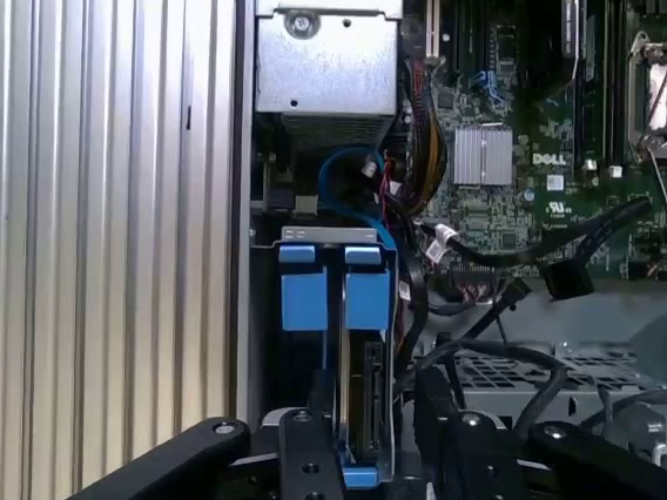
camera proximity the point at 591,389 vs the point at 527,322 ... The point at 591,389
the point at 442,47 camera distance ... 34 centimetres
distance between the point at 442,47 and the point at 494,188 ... 11 centimetres
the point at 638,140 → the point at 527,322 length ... 16 centimetres
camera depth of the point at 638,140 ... 35 centimetres
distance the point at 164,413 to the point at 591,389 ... 31 centimetres
